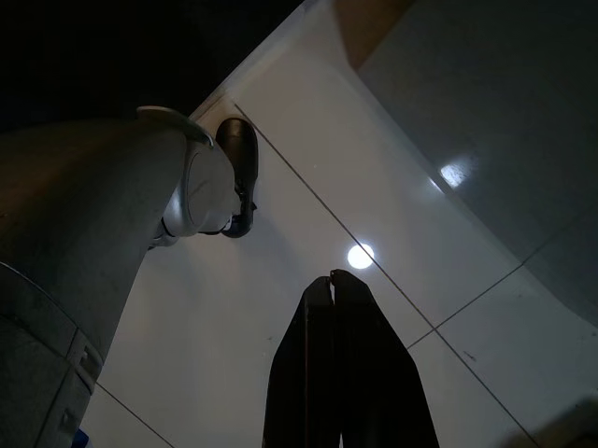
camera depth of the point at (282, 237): 0.64 meters
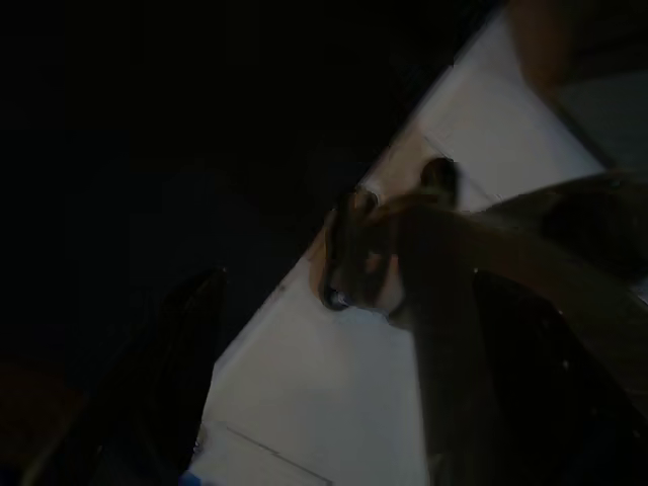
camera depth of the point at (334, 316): 0.67 meters
